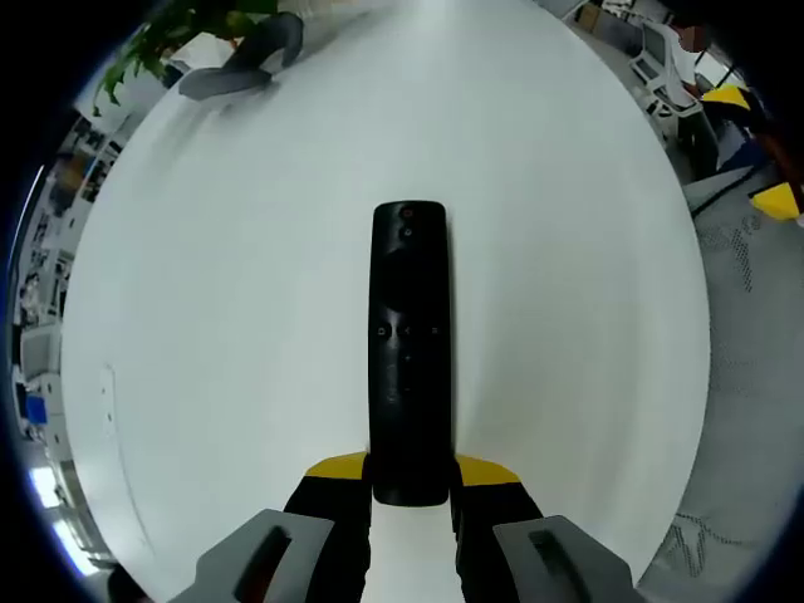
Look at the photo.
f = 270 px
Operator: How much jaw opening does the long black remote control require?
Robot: About 3.5 cm.
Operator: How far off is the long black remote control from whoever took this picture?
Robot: About 11.3 cm.
